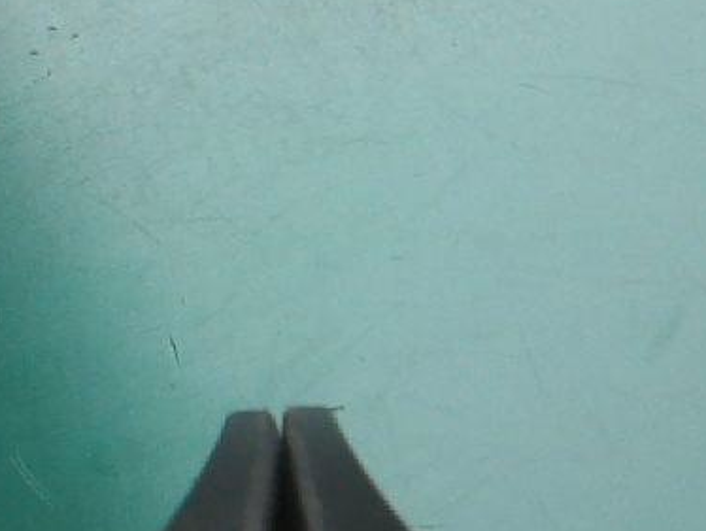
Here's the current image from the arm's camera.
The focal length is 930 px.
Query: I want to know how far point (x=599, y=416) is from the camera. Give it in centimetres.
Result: approximately 28.8 cm
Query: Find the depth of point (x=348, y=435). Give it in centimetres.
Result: approximately 28.1 cm
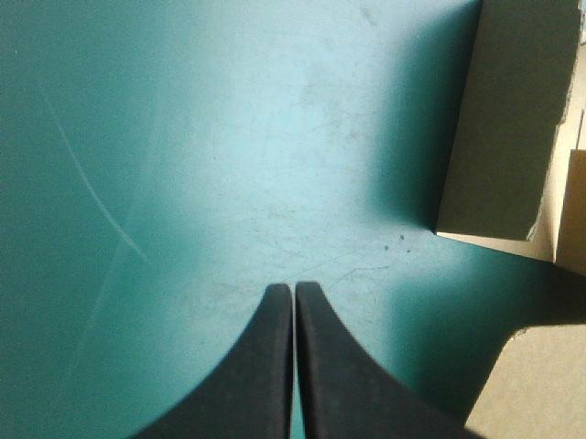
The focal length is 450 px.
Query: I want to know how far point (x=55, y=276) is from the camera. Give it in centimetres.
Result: approximately 25.2 cm
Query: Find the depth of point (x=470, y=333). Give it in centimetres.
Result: approximately 33.3 cm
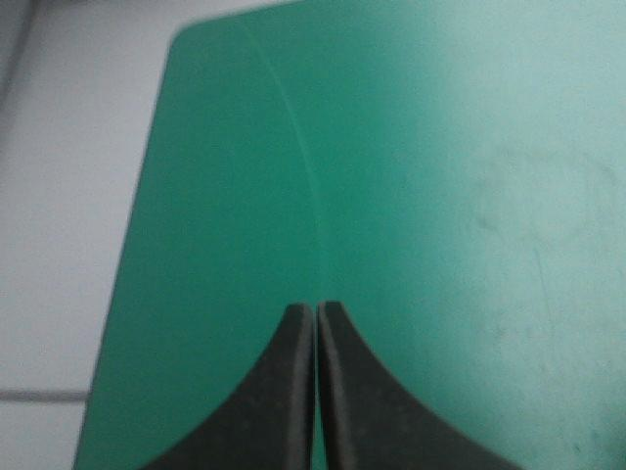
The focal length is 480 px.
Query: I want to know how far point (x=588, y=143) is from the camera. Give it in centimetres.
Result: approximately 35.4 cm
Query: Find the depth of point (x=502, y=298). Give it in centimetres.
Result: approximately 33.2 cm
